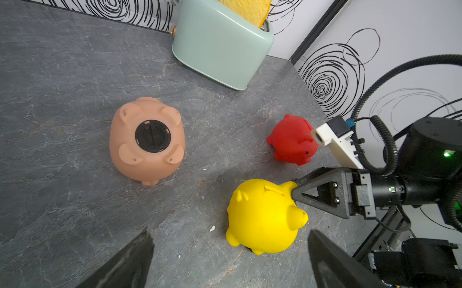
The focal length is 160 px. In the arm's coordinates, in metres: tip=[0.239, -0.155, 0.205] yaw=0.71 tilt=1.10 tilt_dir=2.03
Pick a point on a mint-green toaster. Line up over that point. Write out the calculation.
Mint-green toaster: pixel (220, 47)
Going straight down, the gripper lands at: (171, 249)
Error right in the picture ≈ 0.022 m
Error up in the picture ≈ 0.380 m
Picture right, in the arm's axes = (cos(yaw), sin(yaw)) = (cos(0.71), sin(0.71)) = (0.758, 0.652)
Picture up, in the arm's axes = (-sin(yaw), cos(yaw)) = (-0.652, 0.758)
Move = error right × picture right + error up × picture up = 0.022 × (0.758, 0.652) + 0.380 × (-0.652, 0.758) = (-0.231, 0.302) m
New position = tip + move = (0.239, -0.155) + (-0.231, 0.302) = (0.008, 0.147) m
Distance to move = √((-0.231)² + 0.302²) = 0.380 m
Lined up already (within 0.02 m)? 0.380 ≥ 0.02, so no
